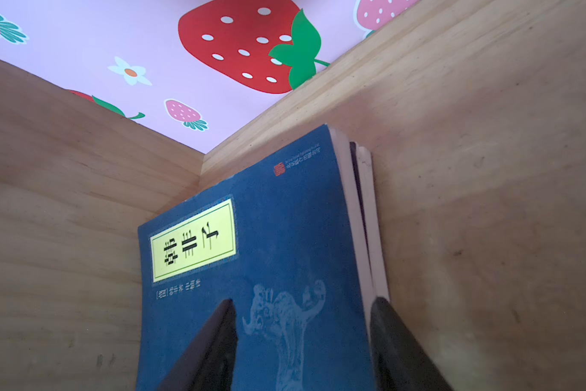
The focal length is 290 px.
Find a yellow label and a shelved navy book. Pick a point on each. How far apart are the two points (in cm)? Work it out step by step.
Yellow label: pixel (200, 240), depth: about 18.2 cm
Shelved navy book: pixel (266, 242), depth: about 14.6 cm
Difference across the image: about 4.7 cm
Depth difference = 18.2 - 14.6 = 3.6 cm
Straight-line distance = sqrt(difference across the image^2 + depth difference^2) = sqrt(4.7^2 + 3.6^2) = 5.9 cm
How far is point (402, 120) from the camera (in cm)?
14.9
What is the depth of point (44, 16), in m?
0.377
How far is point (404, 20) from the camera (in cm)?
17.5
